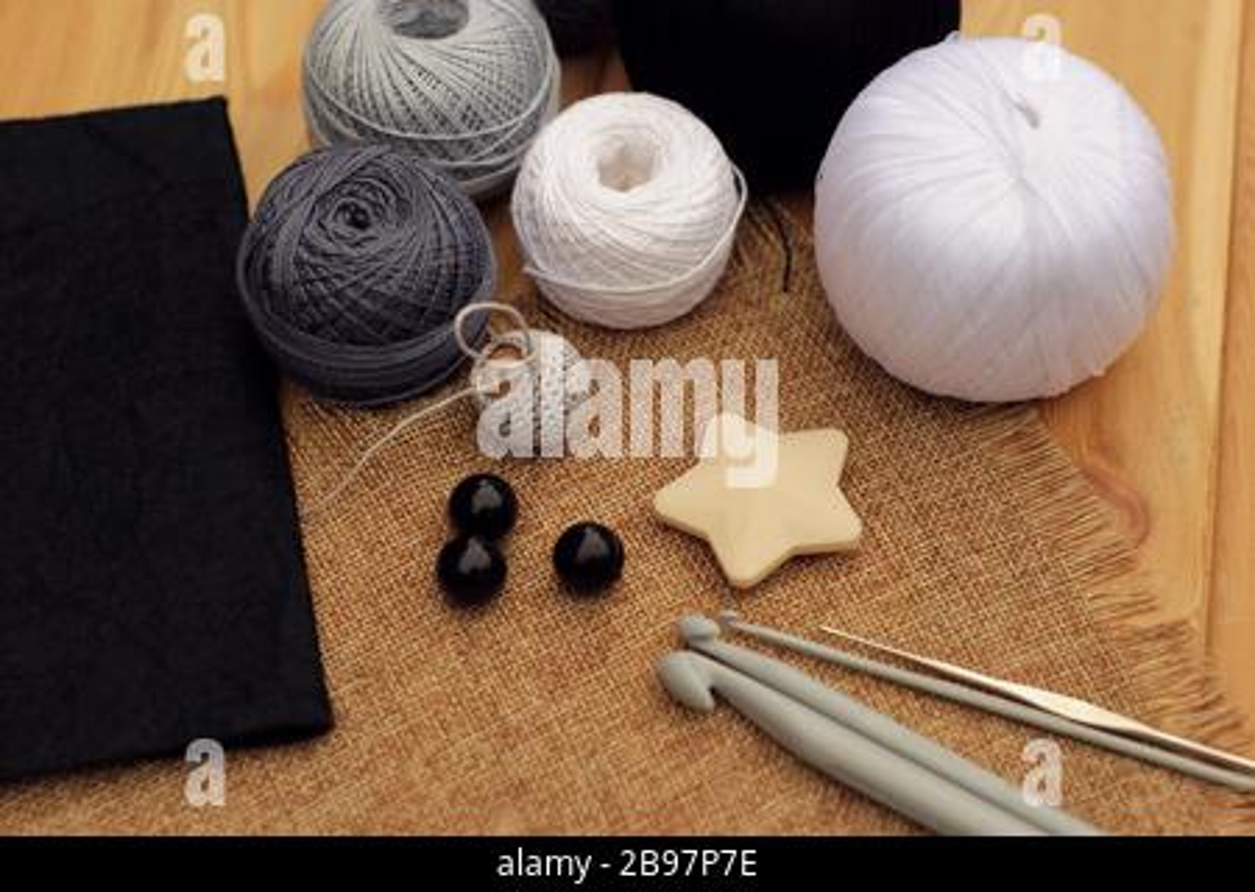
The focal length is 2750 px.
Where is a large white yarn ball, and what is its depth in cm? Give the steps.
Location: (994, 221)
Edges: (985, 400), (1002, 40)
Apparent size = √((1002 - 985)² + (400 - 40)²) = 360 px
Actual size ≈ 8.3 cm
Depth = focal length × actual size / apparent size = 2750 × 8.3 / 360 = 63.4 cm
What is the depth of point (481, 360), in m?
0.658
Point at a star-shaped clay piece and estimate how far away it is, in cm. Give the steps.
Location: (765, 497)
Edges: (653, 503), (846, 500)
Apparent size = √((846 - 653)² + (503 - 500)²) = 193 px
Actual size ≈ 4.6 cm
Depth = focal length × actual size / apparent size = 2750 × 4.6 / 193 = 65.5 cm
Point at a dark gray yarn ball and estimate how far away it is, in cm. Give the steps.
Location: (366, 274)
Edges: (355, 146), (377, 402)
Apparent size = √((377 - 355)² + (402 - 146)²) = 257 px
Actual size ≈ 6.1 cm
Depth = focal length × actual size / apparent size = 2750 × 6.1 / 257 = 65.3 cm
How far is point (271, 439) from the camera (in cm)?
66.6
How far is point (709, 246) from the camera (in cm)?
66.9
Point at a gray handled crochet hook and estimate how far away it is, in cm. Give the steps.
Location: (877, 728)
Edges: (681, 623), (1100, 834)
Apparent size = √((1100 - 681)² + (834 - 623)²) = 469 px
Actual size ≈ 10.6 cm
Depth = focal length × actual size / apparent size = 2750 × 10.6 / 469 = 62.2 cm
